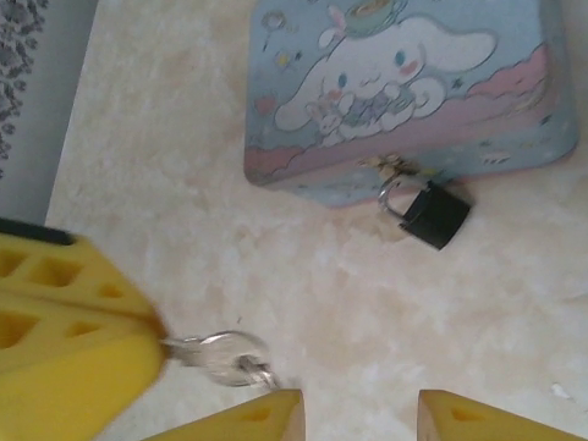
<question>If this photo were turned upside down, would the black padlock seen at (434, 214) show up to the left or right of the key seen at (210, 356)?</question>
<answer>left</answer>
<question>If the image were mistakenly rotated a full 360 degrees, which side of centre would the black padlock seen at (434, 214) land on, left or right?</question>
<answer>right</answer>
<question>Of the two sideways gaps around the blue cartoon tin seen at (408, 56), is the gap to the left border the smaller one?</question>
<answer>no</answer>
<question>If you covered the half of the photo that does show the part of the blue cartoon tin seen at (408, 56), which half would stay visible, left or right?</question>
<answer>left</answer>
